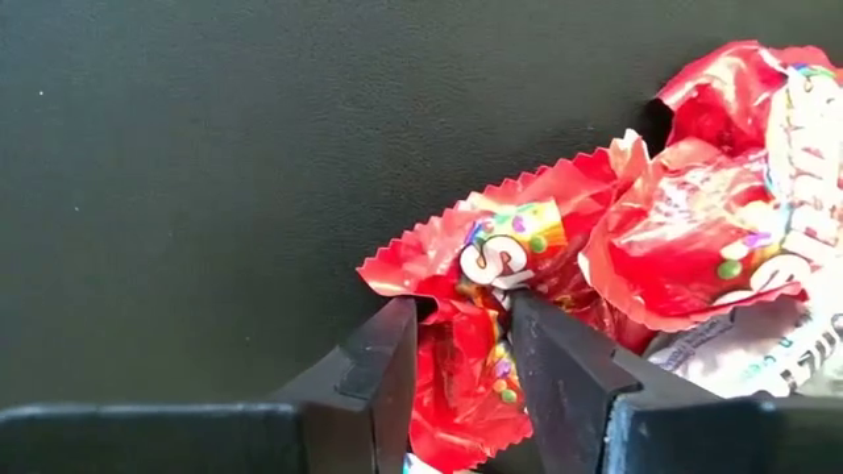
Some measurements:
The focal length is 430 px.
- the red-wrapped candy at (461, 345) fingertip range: 0.013 metres
